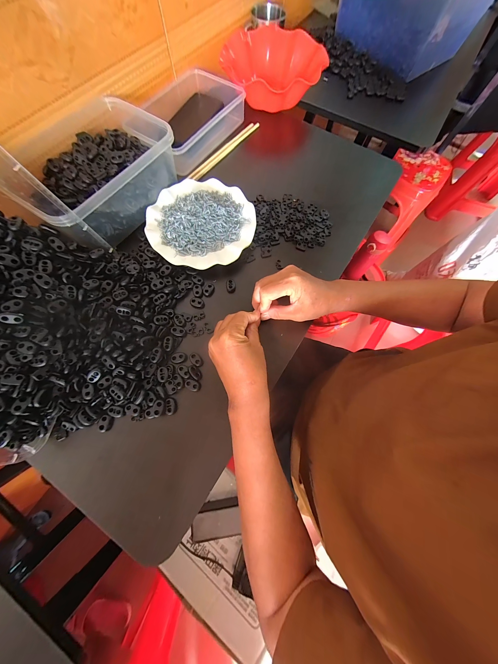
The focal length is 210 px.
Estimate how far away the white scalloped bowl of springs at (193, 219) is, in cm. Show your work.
Edge pixels: (145, 224), (256, 224)
Real span ~ 19.1 cm
Apparent span = 256 - 145 = 111 px
Depth = focal length * real span / apparent span = 210 * 19.1 / 111 = 36.1 cm
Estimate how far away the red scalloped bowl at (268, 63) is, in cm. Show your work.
Edge pixels: (220, 62), (329, 62)
Real span ~ 25.1 cm
Apparent span = 329 - 220 = 109 px
Depth = focal length * real span / apparent span = 210 * 25.1 / 109 = 48.4 cm
